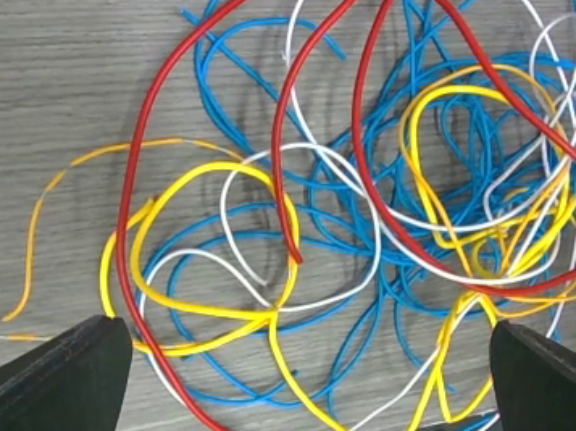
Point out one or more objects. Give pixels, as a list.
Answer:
- orange cable (33, 234)

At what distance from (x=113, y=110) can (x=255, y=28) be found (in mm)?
62

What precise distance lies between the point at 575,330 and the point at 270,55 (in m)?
0.205

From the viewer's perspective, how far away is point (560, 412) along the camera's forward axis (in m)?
0.103

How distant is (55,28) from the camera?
0.229 metres

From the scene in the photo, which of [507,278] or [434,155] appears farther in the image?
[434,155]

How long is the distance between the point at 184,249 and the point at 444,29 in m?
0.142

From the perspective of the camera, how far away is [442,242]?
0.254 meters

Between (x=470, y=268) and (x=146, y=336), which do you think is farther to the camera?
(x=470, y=268)

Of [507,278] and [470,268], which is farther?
[470,268]

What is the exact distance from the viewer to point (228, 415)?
26.8cm

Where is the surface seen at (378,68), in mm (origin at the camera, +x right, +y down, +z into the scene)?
(37, -60, 263)

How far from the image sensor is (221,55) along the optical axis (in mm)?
246

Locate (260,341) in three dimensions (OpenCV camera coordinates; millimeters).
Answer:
(-11, 54, 267)

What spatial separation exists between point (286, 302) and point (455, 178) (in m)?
0.093

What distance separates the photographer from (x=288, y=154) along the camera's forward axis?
258mm

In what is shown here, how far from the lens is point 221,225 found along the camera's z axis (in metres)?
0.256

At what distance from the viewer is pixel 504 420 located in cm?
13.3
